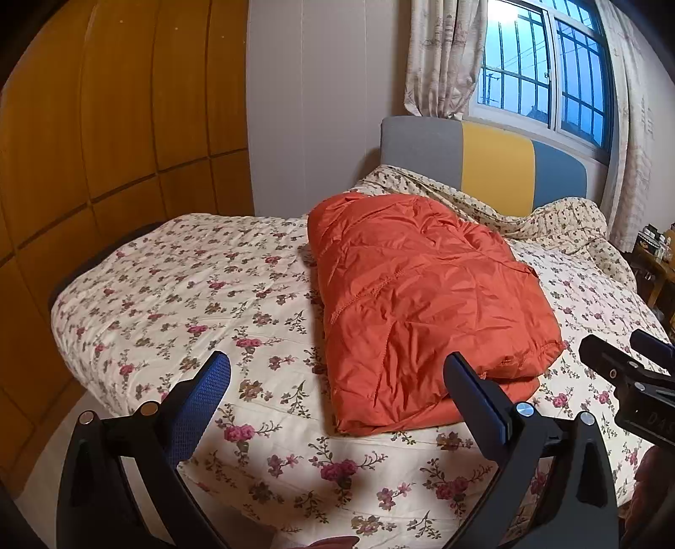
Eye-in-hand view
- The surface at (453,476) and the surface at (289,366): how much farther off is the second one?
- 0.111 m
